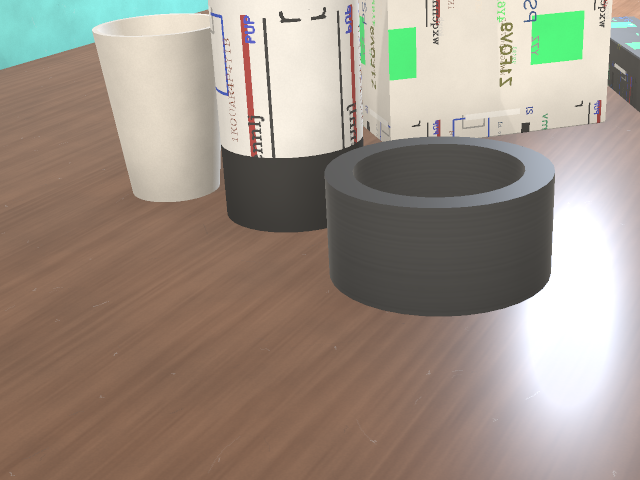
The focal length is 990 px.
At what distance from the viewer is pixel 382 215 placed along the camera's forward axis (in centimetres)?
40.0

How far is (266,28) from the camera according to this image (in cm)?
46.7

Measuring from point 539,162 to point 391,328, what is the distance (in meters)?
0.105

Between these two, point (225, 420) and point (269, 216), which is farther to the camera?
point (269, 216)

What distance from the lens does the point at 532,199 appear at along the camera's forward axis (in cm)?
40.4

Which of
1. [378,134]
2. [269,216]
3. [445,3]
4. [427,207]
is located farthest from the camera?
[378,134]

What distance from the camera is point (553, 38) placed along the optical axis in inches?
24.88

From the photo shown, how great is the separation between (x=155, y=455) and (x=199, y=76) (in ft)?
0.858

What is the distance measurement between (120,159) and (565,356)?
361 mm

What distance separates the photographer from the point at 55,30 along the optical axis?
3.289 ft

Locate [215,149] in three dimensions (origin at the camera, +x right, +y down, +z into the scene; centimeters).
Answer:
(-6.0, -5.2, 56.2)

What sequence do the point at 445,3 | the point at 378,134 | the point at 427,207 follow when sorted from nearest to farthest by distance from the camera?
the point at 427,207, the point at 445,3, the point at 378,134

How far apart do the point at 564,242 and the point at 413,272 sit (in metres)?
0.108

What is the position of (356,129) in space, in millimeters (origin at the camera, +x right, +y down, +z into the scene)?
(19, -57, 507)

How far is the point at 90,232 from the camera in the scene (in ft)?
1.706

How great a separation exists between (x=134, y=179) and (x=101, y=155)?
0.326 feet

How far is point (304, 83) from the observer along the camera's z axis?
18.79 inches

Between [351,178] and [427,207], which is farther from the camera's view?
[351,178]

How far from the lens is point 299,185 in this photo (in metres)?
0.496

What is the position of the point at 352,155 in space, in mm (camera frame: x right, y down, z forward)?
(15, -40, 462)

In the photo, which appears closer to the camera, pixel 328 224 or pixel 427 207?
pixel 427 207

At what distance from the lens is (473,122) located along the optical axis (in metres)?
0.638

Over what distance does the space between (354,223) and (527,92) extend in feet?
0.896
